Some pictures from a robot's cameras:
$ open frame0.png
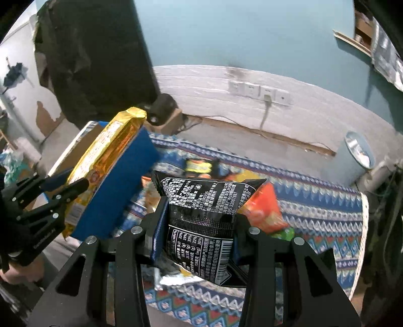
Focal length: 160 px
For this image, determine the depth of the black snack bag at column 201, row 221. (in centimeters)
8.8 centimeters
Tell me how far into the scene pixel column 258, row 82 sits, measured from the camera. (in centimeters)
67.2 centimeters
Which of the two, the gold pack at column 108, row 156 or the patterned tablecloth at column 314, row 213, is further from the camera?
The patterned tablecloth
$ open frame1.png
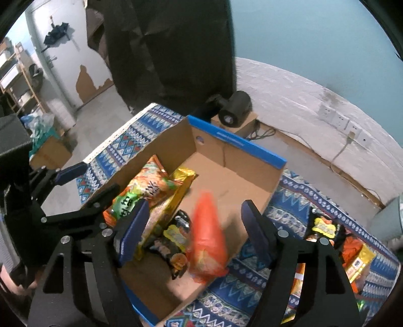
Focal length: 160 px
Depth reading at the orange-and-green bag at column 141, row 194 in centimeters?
25.3 centimeters
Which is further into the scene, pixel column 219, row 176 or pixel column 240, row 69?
Pixel column 240, row 69
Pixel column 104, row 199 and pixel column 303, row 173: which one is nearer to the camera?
Pixel column 104, row 199
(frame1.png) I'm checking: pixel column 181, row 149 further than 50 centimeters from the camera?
No
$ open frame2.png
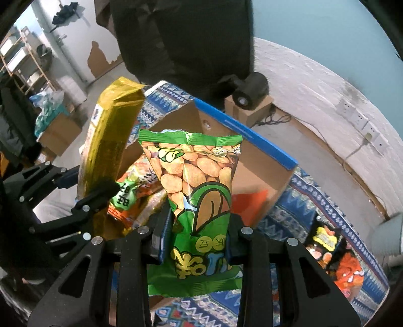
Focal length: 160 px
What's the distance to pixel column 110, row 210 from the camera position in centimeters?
24.5 centimeters
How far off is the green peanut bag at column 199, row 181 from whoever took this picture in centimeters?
8.6 centimeters
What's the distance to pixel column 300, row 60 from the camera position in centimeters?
46.1 centimeters
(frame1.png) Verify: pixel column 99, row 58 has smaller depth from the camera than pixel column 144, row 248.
No
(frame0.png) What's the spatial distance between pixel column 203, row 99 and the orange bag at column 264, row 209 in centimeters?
85.0 centimeters
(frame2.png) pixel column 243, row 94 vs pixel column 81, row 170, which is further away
Pixel column 243, row 94
